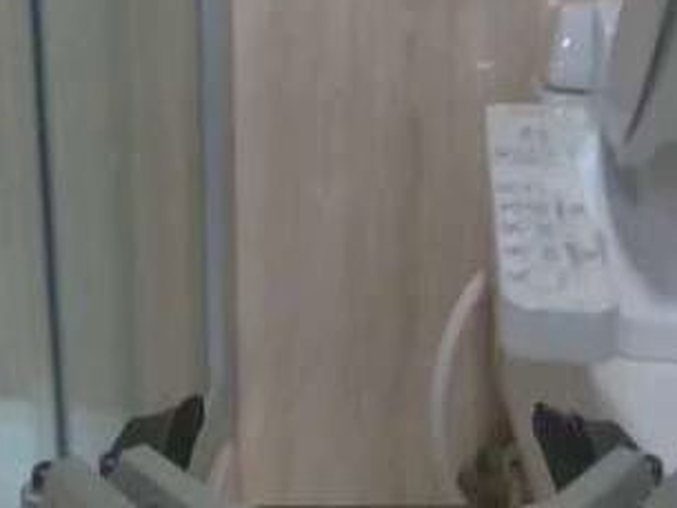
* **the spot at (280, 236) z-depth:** 33.5 inches
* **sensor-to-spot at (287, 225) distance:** 33.4 inches
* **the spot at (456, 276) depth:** 33.2 inches
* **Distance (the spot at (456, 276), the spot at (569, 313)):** 18.5 inches
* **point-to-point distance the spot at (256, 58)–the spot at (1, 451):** 16.7 inches
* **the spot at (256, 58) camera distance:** 32.0 inches
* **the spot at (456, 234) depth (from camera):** 32.9 inches
